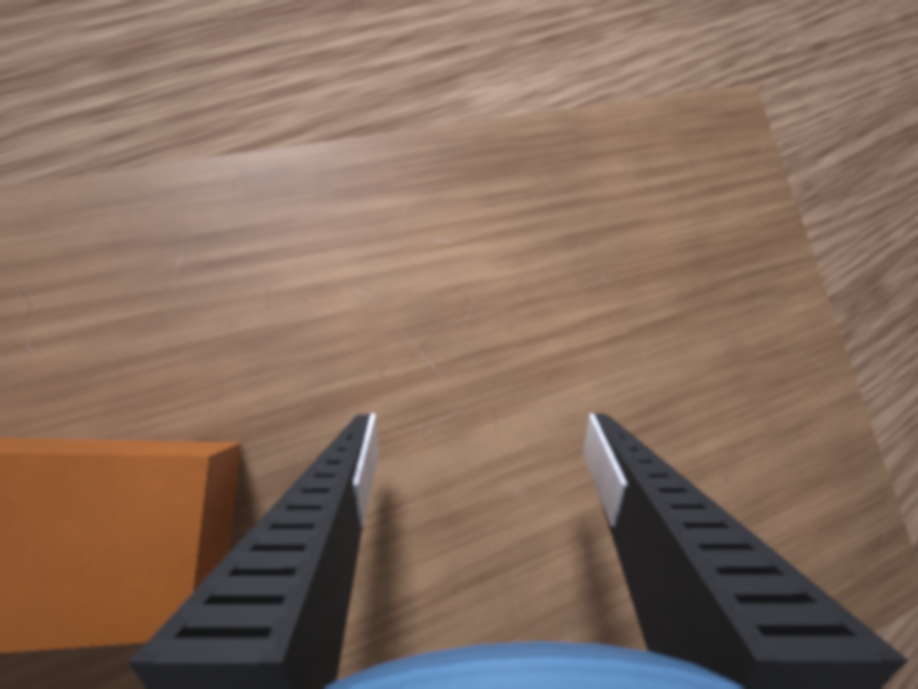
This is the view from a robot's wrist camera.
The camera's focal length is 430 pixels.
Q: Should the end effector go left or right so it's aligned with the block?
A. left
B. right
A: A. left
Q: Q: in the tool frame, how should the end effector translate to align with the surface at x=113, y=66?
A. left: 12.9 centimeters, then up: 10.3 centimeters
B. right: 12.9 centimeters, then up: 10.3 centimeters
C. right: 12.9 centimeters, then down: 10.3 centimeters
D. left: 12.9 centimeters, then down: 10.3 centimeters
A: A. left: 12.9 centimeters, then up: 10.3 centimeters
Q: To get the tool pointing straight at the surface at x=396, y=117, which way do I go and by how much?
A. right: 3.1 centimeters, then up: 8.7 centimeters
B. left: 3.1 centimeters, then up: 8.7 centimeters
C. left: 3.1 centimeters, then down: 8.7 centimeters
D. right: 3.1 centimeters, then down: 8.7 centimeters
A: B. left: 3.1 centimeters, then up: 8.7 centimeters
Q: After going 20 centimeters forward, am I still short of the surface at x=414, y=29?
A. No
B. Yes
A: A. No
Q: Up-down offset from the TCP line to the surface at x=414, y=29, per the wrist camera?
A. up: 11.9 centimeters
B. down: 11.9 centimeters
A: A. up: 11.9 centimeters
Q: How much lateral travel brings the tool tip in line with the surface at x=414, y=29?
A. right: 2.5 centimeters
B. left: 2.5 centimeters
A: B. left: 2.5 centimeters
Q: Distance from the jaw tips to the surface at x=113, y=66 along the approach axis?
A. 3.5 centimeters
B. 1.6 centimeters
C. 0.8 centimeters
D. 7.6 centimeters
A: D. 7.6 centimeters
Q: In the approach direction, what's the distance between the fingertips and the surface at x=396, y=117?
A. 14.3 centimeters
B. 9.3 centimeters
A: B. 9.3 centimeters
